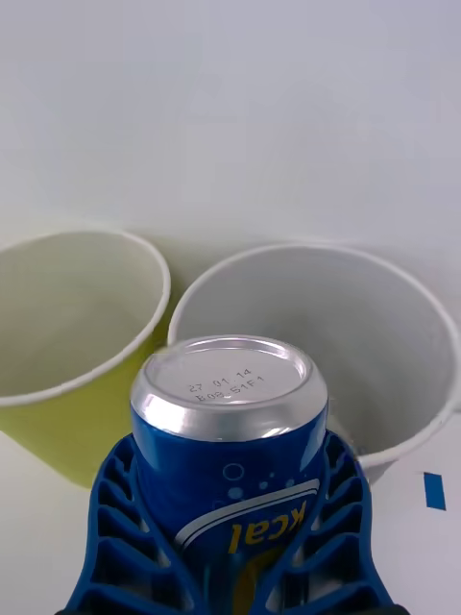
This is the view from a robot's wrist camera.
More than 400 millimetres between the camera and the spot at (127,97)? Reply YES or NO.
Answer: NO
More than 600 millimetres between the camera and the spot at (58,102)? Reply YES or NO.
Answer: NO
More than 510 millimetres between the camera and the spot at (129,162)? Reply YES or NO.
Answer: NO
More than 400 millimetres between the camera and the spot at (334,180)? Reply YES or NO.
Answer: NO
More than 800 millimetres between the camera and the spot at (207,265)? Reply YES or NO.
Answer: NO
